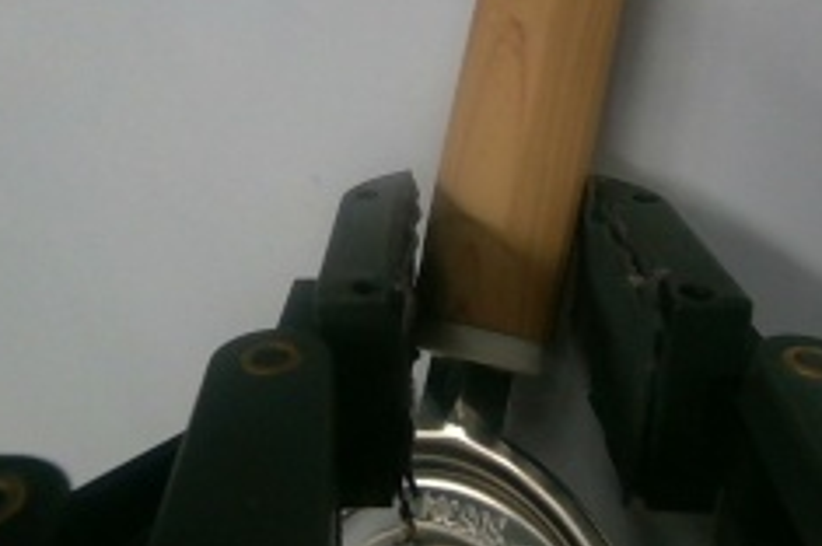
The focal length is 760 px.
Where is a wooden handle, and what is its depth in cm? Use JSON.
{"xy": [540, 54], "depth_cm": 9.1}
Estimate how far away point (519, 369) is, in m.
0.090
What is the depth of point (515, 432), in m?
0.095
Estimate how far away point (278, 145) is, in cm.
14.5
